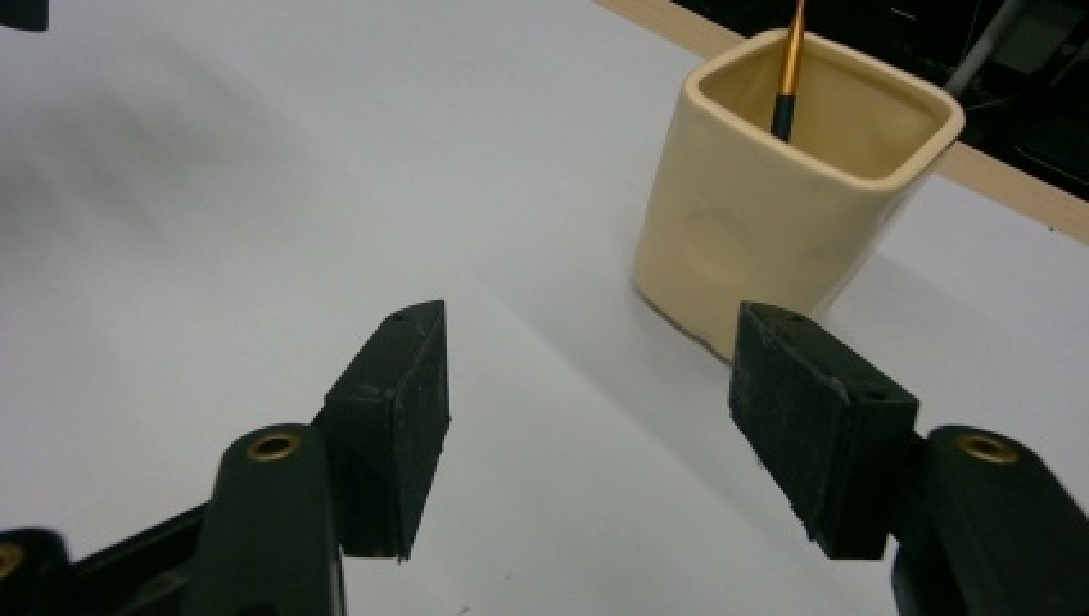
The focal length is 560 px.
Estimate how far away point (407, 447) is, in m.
0.074
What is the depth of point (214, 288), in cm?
26.4
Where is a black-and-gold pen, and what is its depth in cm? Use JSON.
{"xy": [792, 55], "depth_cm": 22.4}
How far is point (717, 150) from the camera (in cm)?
19.1
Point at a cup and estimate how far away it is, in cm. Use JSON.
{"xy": [769, 209], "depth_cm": 19.0}
